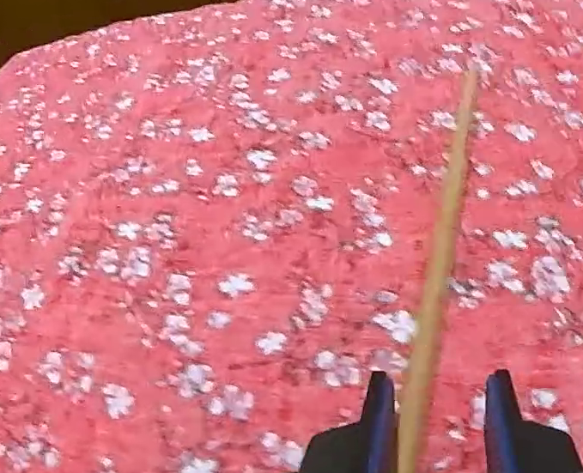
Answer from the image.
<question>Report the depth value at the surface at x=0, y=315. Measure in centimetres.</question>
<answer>19.6 centimetres.</answer>
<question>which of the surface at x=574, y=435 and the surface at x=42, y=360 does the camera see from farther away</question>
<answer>The surface at x=42, y=360.</answer>
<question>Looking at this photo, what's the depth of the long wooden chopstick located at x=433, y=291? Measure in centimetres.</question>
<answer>16.0 centimetres.</answer>
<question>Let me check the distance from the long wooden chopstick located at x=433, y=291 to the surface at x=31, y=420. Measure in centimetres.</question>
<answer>14.5 centimetres.</answer>
